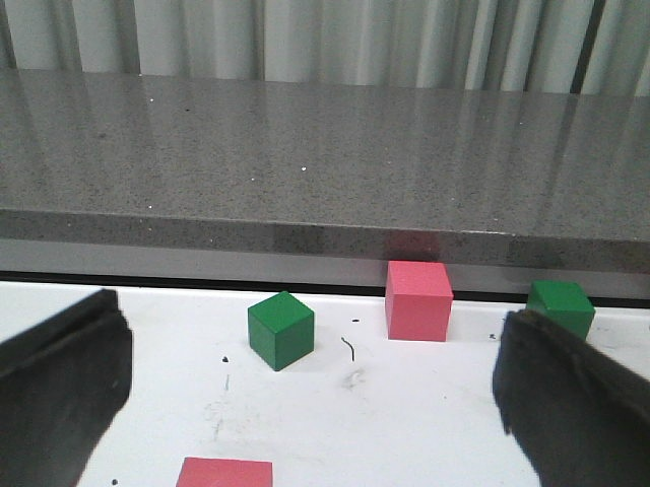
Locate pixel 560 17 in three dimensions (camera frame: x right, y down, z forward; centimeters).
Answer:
(48.4, -42.0, 103.8)

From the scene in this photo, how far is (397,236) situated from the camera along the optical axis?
0.550m

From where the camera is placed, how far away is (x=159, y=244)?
570mm

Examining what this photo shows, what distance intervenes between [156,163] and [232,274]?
0.203 meters

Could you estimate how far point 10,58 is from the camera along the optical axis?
1137mm

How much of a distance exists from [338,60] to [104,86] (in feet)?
1.618

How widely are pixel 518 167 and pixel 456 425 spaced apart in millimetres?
402

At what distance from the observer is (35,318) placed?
0.543m

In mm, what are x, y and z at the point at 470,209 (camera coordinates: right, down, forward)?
(171, -14, 591)

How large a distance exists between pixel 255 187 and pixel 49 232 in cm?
23.8

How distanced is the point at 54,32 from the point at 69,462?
1.259 meters

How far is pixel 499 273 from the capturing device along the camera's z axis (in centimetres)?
57.2

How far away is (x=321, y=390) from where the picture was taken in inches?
18.32

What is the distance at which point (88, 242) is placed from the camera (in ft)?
1.883

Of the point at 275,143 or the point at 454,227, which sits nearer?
the point at 454,227

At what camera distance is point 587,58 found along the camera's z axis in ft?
3.549

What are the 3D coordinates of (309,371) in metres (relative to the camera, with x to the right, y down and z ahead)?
(-0.016, 0.147, 0.485)

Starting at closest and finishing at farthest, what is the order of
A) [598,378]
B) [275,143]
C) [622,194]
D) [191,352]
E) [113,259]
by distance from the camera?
[598,378] < [191,352] < [113,259] < [622,194] < [275,143]

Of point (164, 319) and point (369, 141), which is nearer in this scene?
point (164, 319)

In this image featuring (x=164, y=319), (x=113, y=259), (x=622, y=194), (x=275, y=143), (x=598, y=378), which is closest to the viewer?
(x=598, y=378)

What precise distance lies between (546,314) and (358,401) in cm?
21.5

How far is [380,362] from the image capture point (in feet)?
1.636

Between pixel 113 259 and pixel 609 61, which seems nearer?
pixel 113 259
